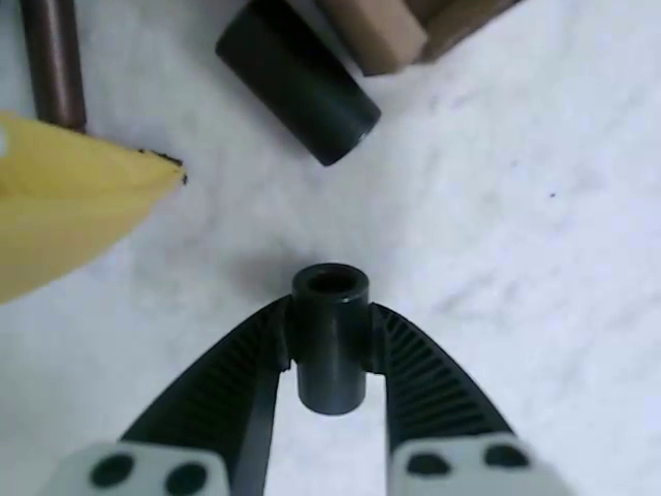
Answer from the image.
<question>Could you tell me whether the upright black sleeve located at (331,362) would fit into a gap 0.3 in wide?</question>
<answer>No</answer>
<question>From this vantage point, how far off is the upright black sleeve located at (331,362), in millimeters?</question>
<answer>110 mm</answer>
